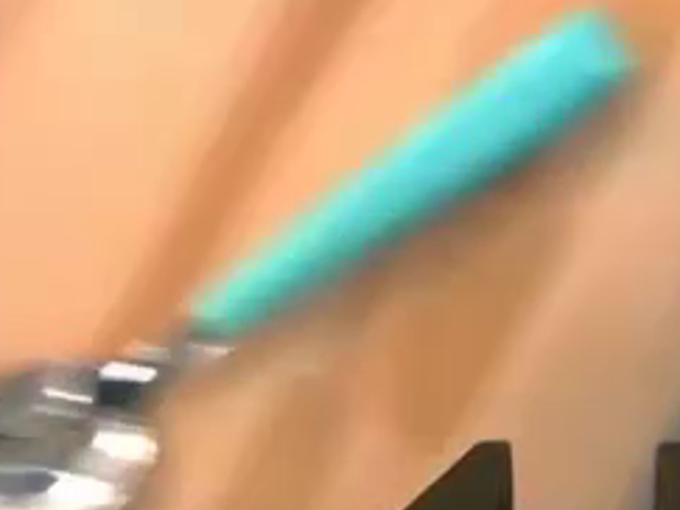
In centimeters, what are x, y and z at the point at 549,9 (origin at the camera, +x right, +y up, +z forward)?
(4.9, 5.6, 20.8)

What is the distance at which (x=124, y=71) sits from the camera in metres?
0.23

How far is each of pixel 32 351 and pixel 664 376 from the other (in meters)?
0.15

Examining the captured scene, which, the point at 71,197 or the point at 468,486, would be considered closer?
the point at 468,486

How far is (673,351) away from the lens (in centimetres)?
20.3

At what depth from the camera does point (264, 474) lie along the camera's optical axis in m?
0.22

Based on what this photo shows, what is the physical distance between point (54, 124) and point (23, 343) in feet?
0.17

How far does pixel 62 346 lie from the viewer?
22.9 cm

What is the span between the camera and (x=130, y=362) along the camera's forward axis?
0.741 feet

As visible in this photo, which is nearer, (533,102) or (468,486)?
(468,486)

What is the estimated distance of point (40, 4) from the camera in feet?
0.75

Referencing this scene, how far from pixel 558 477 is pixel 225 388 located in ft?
0.27

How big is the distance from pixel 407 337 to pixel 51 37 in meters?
0.11

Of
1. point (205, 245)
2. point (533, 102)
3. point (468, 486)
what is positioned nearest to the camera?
point (468, 486)

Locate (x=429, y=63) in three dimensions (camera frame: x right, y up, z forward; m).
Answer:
(0.021, 0.044, 0.213)

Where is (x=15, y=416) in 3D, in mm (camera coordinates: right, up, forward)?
(-74, -38, 224)

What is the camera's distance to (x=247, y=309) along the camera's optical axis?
22.0 centimetres

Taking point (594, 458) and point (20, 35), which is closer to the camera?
point (594, 458)

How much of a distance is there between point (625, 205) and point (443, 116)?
0.05 meters

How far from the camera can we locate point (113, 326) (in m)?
0.23

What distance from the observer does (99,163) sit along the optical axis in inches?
8.93

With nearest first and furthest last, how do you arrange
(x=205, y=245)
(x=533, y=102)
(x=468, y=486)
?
(x=468, y=486), (x=533, y=102), (x=205, y=245)
